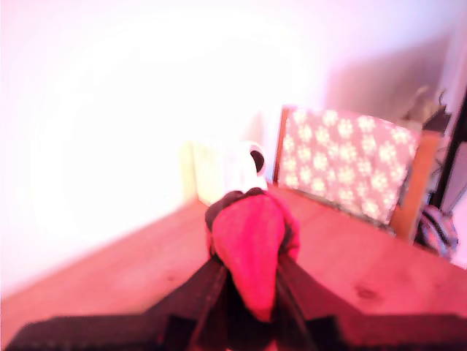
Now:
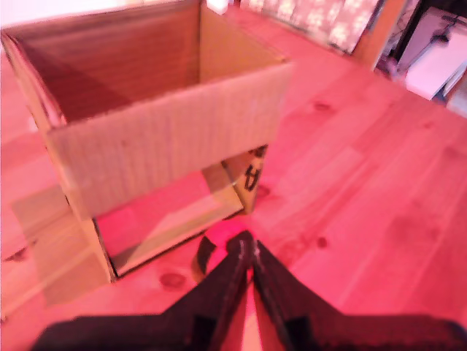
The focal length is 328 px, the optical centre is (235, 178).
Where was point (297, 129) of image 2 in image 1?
hidden
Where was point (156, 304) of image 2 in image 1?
out of view
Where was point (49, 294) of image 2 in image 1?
out of view
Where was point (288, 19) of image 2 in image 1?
[322, 195]
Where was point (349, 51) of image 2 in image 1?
[385, 223]
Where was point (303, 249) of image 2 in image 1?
out of view
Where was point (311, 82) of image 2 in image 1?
[352, 262]
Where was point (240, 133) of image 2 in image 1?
out of view
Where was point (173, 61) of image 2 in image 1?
hidden
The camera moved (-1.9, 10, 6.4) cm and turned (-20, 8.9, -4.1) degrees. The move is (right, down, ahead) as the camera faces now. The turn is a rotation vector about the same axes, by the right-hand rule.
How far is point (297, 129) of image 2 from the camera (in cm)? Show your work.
Same point in image 1: hidden, so can't triangulate
Depth by eye ≈ 44.3 cm
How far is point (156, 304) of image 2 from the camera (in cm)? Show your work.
Same point in image 1: out of view, so can't triangulate
Depth by eye ≈ 27.2 cm
